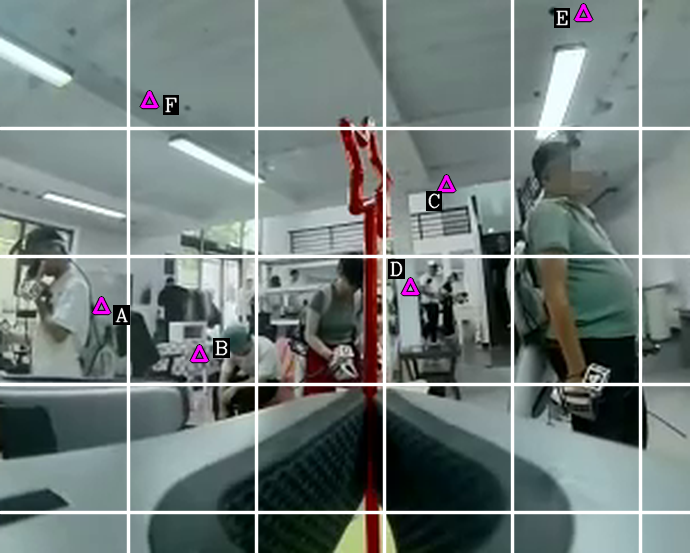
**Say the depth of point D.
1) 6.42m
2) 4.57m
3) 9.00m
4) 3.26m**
2

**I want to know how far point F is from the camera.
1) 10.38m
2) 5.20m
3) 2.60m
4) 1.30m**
3

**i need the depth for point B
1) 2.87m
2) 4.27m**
2

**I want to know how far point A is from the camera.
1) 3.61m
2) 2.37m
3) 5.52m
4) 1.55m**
3

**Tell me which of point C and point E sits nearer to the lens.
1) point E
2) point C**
1

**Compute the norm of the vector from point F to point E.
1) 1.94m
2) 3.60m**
2

